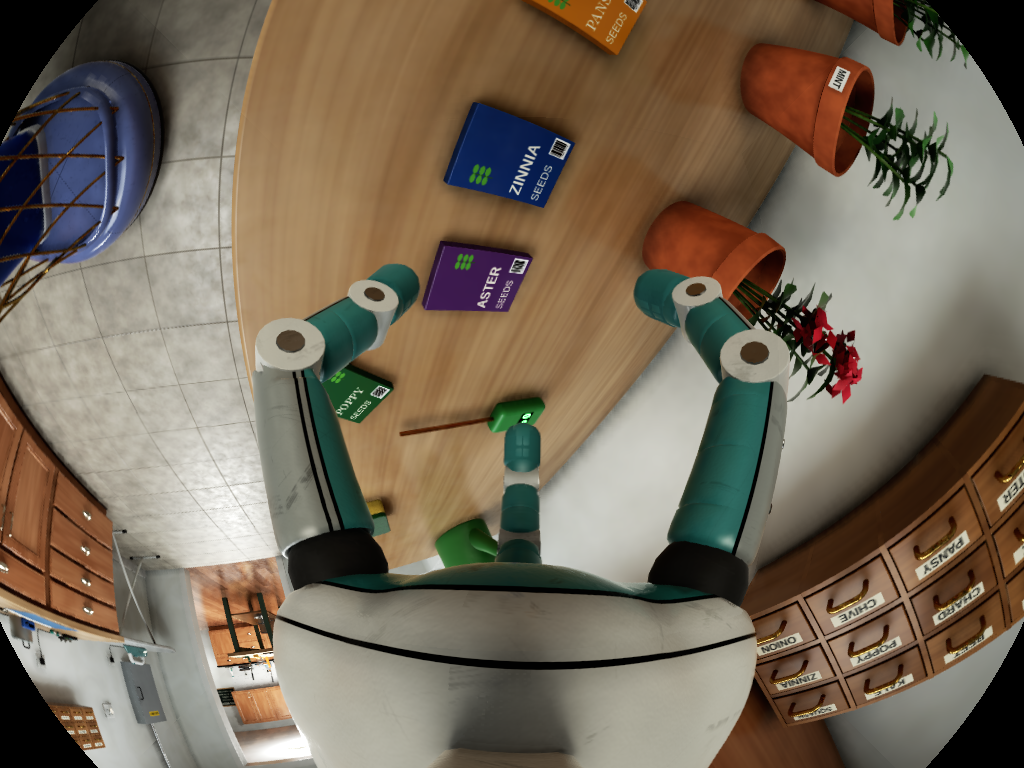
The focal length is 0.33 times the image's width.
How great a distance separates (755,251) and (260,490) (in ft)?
8.267

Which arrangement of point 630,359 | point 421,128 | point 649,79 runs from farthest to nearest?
point 630,359
point 649,79
point 421,128

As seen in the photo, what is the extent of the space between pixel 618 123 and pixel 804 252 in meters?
0.381

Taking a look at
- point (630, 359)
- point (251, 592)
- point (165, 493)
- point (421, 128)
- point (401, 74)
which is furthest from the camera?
point (251, 592)

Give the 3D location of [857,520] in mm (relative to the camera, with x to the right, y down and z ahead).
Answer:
(483, 191, 270)

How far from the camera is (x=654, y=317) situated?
110 mm

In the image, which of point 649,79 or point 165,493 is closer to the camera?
point 649,79

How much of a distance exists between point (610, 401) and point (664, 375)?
4.77 inches

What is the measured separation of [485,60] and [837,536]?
0.653 m

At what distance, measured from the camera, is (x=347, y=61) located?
11.0 centimetres

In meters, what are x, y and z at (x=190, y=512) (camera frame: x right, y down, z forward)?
(-2.225, 0.889, 1.481)

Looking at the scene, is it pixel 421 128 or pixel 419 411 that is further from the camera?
pixel 419 411

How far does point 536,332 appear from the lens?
1.248 feet

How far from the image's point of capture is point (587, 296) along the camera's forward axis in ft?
1.226

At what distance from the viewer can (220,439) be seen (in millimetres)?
1280

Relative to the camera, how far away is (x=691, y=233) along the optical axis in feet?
0.939

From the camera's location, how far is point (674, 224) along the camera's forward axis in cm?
30.3

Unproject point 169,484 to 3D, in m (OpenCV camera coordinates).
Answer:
(-2.054, 0.603, 1.231)

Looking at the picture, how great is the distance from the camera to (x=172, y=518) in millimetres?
1409

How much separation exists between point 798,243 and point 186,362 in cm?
184.3

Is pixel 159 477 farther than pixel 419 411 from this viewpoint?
Yes

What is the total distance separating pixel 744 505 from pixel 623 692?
40 millimetres

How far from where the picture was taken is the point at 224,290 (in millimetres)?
859
